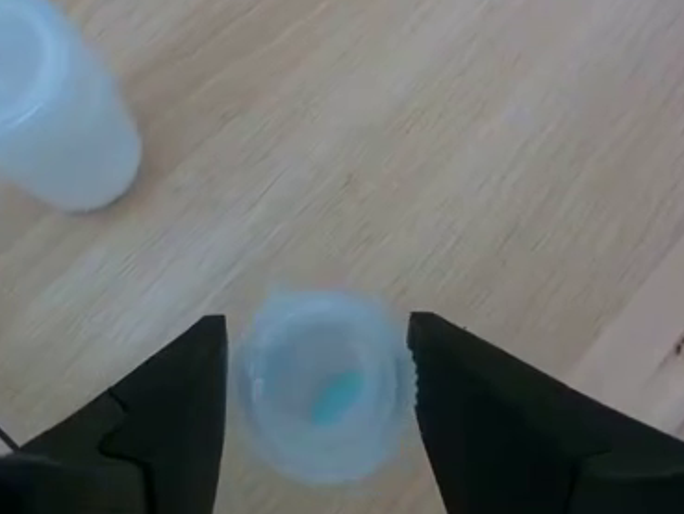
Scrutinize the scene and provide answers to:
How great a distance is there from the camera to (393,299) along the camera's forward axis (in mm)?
163

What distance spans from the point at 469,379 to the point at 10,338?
0.399 ft

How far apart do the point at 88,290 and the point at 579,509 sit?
0.128 meters

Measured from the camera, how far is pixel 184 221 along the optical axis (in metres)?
0.157

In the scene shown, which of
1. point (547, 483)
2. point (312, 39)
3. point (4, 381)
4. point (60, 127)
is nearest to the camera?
point (547, 483)

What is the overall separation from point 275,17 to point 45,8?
0.252 ft

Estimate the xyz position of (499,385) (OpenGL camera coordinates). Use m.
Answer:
(0.019, -0.016, -0.079)

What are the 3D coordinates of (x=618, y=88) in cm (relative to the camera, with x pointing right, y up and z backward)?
(7.7, 4.8, -17.8)

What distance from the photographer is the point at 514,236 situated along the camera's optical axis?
170 mm

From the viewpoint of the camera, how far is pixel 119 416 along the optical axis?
66 millimetres

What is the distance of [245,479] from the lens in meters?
0.153

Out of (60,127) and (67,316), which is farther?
(67,316)

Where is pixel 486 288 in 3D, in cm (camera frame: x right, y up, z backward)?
(3.8, -0.8, -16.7)

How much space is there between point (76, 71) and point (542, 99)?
126 mm

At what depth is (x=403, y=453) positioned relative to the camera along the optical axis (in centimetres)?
15.9

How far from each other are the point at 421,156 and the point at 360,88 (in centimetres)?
2.5

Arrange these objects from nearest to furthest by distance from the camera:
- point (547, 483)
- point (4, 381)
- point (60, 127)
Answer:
point (547, 483), point (60, 127), point (4, 381)

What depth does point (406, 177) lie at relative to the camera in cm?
16.7

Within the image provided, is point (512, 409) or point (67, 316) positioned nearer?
point (512, 409)

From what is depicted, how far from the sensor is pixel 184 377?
0.077 metres

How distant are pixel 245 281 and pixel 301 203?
0.026 m

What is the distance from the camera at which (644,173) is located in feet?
0.581

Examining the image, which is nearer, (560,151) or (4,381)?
(4,381)
